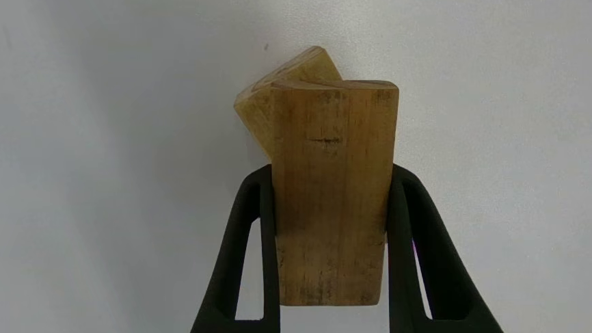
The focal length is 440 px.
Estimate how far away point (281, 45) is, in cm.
16.3
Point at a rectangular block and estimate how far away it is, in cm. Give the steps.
Position in the image: (332, 197)
Endpoints: (274, 192), (387, 193)
Apparent span = √((387 - 274)² + (193 - 192)²) = 113 px
Physical span ≈ 3.1 cm
Distance = focal length · physical span / apparent span = 440 · 3.1 / 113 = 12.1 cm
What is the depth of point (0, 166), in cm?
16.7
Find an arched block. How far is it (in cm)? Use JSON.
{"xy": [283, 90], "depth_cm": 11.1}
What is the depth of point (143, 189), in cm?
17.5
